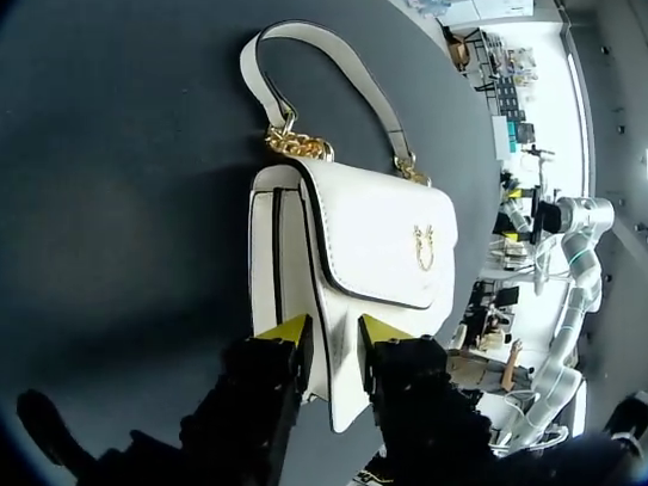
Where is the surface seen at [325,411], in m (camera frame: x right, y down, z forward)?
(0.000, 0.163, 0.206)

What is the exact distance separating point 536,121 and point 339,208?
5.589m

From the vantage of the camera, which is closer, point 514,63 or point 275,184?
point 275,184

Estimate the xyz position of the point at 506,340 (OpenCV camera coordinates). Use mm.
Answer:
(3738, 2109, 3948)

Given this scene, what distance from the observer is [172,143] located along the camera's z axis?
98 mm

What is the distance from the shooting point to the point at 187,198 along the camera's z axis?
10.9 centimetres

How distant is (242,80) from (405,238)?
5.20 inches

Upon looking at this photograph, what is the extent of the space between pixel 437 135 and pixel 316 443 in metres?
0.452

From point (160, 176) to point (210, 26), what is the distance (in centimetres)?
9.3

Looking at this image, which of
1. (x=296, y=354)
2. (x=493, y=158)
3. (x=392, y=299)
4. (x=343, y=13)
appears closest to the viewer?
(x=296, y=354)

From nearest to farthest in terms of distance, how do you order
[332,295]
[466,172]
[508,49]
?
[332,295] < [466,172] < [508,49]

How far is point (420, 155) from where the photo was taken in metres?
0.300

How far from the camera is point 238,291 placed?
0.443 ft

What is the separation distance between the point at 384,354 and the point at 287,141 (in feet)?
0.393

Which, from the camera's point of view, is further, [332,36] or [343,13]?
[343,13]

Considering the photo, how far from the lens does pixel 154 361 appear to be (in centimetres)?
9.8

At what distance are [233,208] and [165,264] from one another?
0.155 ft

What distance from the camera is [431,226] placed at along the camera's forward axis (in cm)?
16.6

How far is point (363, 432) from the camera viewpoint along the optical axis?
272 millimetres

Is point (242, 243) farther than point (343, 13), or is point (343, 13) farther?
point (343, 13)

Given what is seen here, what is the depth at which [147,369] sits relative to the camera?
0.095 m

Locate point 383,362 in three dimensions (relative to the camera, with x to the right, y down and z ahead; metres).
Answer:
(0.019, 0.039, 0.074)

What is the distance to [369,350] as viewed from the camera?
86 mm
